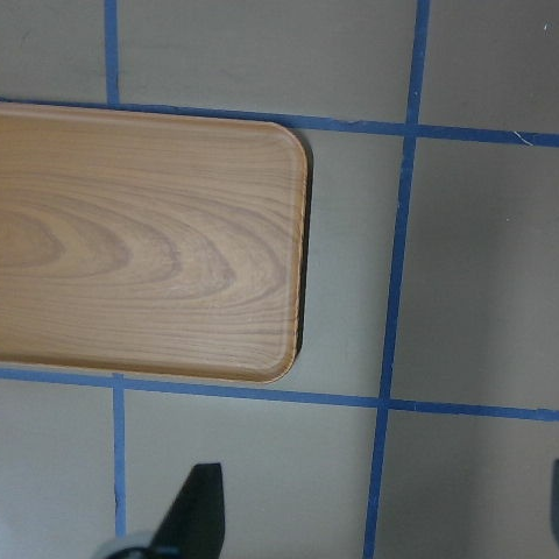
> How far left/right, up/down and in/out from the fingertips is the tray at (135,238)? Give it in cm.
19.2 cm left, 6.0 cm up and 31.0 cm forward in the gripper frame.
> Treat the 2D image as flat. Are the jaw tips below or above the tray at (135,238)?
The jaw tips appear below the tray at (135,238) in the 2D image.
